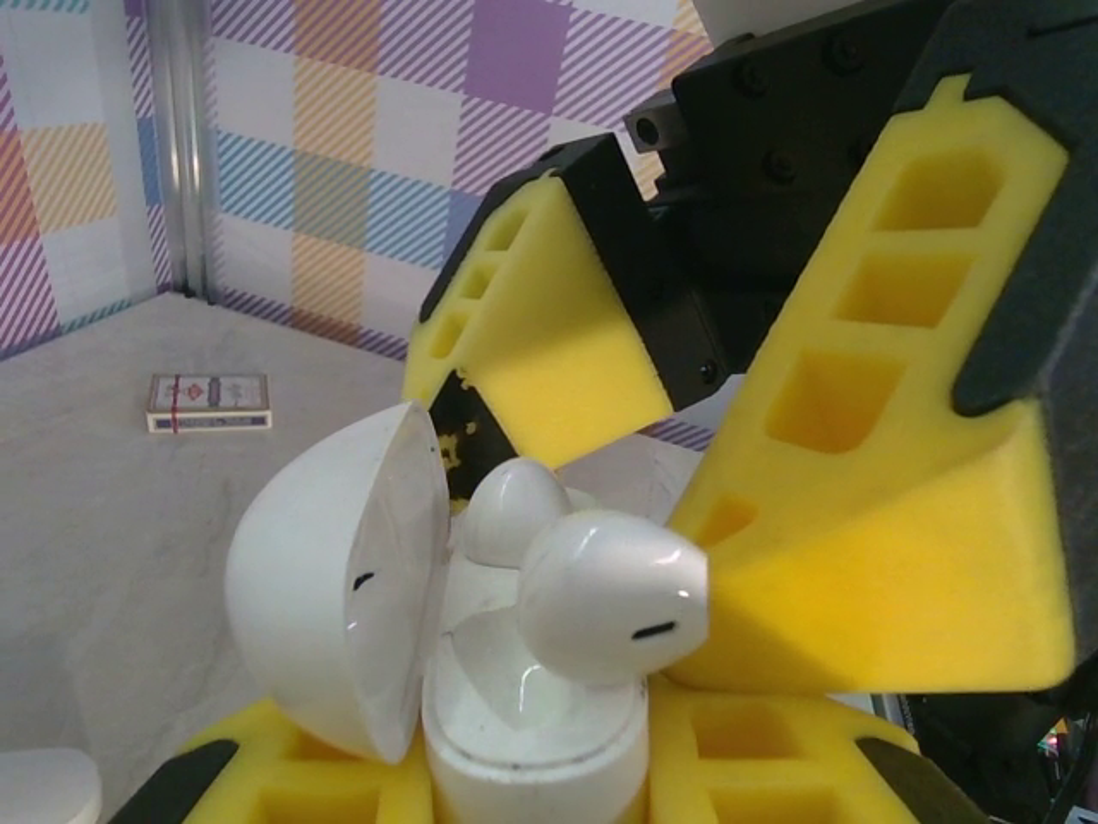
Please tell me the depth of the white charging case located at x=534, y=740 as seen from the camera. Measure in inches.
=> Approx. 2.1in
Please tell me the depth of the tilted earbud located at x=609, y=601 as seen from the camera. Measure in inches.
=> Approx. 2.1in
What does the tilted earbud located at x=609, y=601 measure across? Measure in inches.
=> Approx. 0.6in
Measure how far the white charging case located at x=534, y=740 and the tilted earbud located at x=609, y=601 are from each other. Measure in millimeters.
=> Approx. 12mm
